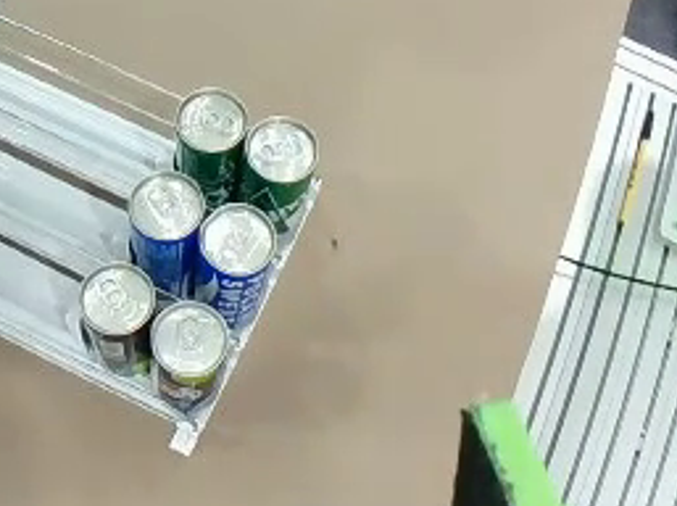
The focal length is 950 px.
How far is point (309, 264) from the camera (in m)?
0.773
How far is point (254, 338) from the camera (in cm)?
74.1
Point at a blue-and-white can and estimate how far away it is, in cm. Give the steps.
Location: (238, 235)
Edges: (200, 263), (270, 271)
Span in the image = sqrt((270 - 200)^2 + (271 - 263)^2) = 70 px
Physical span: about 4.7 cm
Distance from the camera = focal length * physical span / span in the image = 950 * 4.7 / 70 = 63.8 cm
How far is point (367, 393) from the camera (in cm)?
72.3
